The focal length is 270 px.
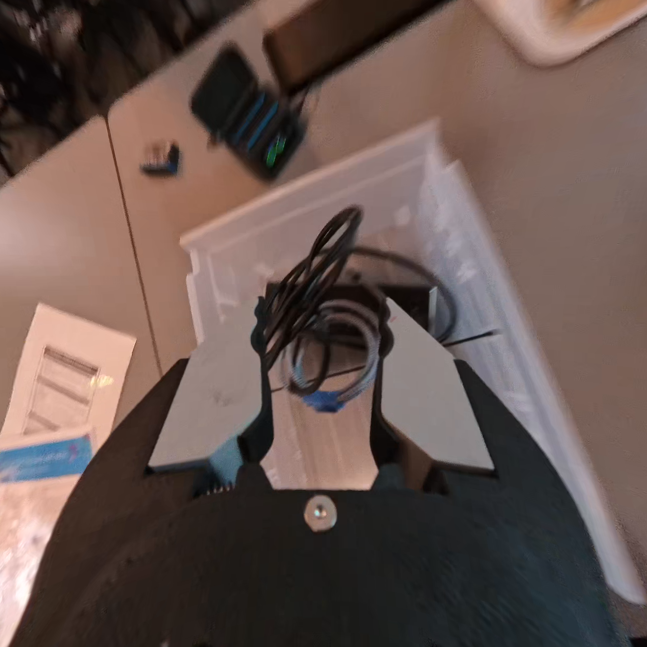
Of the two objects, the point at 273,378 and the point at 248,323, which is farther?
the point at 248,323

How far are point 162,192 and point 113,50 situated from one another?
219.1cm

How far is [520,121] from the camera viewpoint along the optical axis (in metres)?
0.257

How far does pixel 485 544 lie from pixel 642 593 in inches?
11.88

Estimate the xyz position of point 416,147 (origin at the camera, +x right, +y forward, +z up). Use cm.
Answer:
(6.5, 18.9, 12.3)

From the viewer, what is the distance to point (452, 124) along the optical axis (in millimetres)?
276

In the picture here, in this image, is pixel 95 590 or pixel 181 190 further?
pixel 181 190

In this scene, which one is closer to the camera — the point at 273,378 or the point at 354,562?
the point at 354,562

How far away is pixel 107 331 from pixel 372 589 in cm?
46.1

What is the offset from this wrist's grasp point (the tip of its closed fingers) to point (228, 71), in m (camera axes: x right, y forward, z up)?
(-0.093, 0.115, 0.233)

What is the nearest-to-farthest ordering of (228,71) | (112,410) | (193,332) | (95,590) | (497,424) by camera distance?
(95,590) < (497,424) < (228,71) < (193,332) < (112,410)

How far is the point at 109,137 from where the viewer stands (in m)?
0.424

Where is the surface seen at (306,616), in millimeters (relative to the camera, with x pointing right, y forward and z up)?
(-2, 39, -42)

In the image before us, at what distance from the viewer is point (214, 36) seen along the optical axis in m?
0.384

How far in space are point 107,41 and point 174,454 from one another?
2693mm

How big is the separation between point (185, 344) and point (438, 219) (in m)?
0.311

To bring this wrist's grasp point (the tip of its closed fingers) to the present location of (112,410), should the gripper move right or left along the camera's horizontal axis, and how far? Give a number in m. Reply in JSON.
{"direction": "left", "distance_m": 0.281}

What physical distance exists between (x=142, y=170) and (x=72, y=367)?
0.983 ft

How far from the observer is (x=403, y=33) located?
0.303m

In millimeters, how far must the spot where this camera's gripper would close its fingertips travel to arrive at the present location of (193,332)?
249

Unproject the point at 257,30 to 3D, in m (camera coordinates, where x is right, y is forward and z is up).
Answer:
(-0.089, 0.363, 0.392)

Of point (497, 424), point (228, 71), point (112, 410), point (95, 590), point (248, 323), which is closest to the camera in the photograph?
point (95, 590)

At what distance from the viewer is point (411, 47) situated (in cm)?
29.8

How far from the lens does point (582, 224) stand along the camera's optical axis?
234 mm

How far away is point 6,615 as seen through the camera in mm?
384

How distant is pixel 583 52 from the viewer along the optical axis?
0.814ft

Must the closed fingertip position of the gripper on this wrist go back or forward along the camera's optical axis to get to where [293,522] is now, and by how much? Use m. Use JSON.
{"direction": "back", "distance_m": 0.104}
